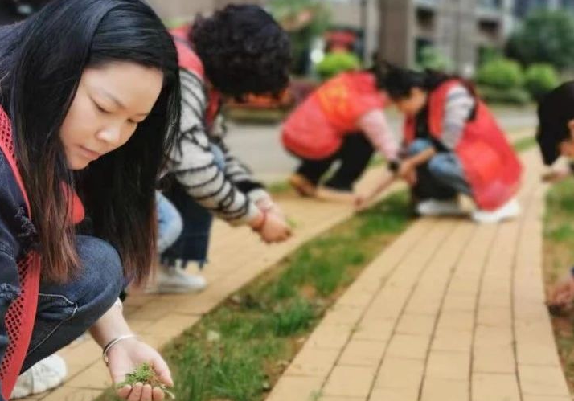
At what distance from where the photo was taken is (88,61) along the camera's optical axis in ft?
4.81

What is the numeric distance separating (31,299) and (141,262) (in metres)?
0.57

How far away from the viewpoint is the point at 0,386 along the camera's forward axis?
1369mm

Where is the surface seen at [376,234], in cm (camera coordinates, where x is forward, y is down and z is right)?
(544, 22, 57)

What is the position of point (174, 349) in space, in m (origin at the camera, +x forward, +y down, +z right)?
(3.02, 0.53, -0.40)

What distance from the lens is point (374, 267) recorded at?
4.35m

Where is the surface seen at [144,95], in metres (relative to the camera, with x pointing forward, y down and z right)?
(1.51, -0.18, -0.25)

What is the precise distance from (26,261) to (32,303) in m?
0.08

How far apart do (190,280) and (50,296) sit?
2.07 metres

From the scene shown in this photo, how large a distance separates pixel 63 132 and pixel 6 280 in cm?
27

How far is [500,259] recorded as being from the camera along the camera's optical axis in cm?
460

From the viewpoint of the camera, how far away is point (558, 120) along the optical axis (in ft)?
10.1

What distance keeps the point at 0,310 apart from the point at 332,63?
19108 mm

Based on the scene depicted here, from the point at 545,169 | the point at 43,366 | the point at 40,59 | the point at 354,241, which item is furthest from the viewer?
the point at 545,169

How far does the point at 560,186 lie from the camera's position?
7882 mm

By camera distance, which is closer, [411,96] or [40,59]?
[40,59]

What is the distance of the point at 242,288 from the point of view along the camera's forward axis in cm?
389

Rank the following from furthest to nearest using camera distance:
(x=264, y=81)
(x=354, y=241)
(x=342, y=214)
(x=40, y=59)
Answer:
(x=342, y=214) > (x=354, y=241) > (x=264, y=81) > (x=40, y=59)

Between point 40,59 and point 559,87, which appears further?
point 559,87

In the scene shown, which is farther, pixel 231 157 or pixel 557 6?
pixel 557 6

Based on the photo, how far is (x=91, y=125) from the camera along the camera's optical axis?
1.51m

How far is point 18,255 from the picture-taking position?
1.49 metres

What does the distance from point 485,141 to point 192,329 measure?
315cm
